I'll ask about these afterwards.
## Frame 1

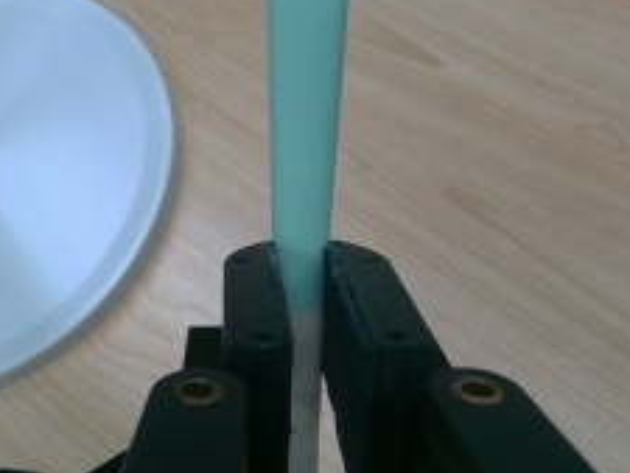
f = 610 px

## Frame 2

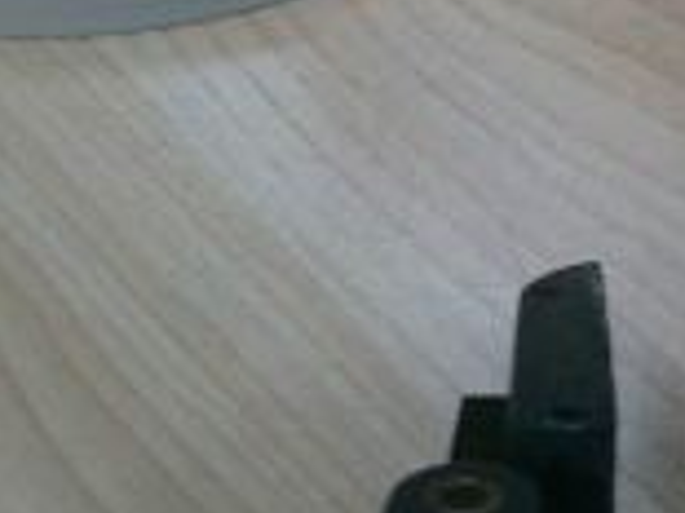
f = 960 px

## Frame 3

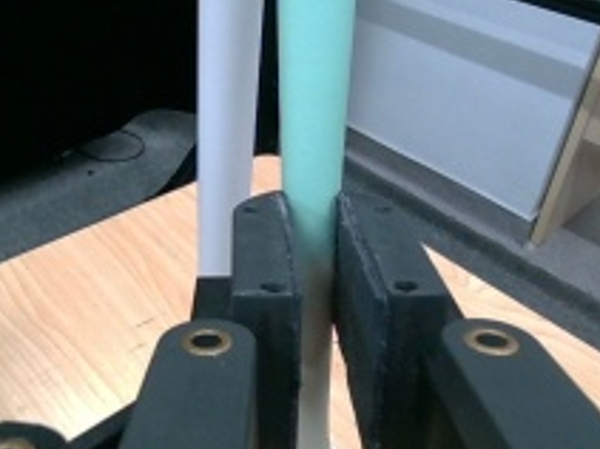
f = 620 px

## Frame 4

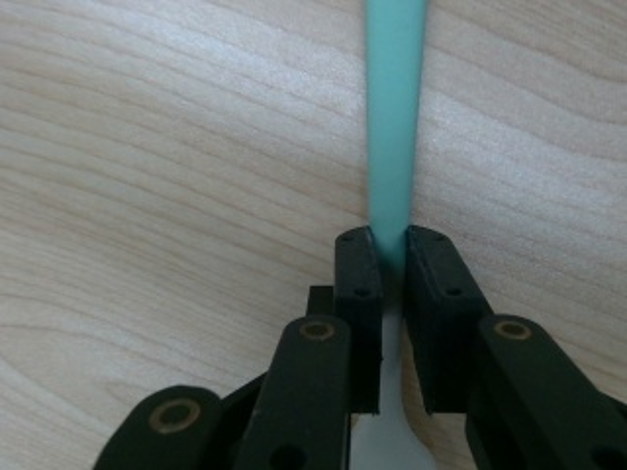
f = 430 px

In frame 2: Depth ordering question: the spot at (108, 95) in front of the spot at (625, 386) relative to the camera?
no
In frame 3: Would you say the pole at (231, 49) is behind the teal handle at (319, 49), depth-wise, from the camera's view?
yes
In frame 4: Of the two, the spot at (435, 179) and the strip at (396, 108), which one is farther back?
Farther: the spot at (435, 179)
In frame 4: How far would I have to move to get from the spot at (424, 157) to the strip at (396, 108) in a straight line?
1.1 inches
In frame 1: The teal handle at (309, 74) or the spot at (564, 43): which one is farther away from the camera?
The spot at (564, 43), it's more distant.
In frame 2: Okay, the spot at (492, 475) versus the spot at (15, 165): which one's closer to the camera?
That would be the spot at (492, 475).
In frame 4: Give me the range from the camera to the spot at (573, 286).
It's about 4.2 inches away.
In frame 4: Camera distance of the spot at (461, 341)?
It's 2.9 inches away.
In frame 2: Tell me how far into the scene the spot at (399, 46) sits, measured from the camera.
Somewhere near 5.7 inches.
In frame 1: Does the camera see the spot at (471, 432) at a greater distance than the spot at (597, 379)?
no
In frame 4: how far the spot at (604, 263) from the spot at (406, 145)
That's roughly 2.5 inches.
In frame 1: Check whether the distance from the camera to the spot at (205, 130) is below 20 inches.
yes
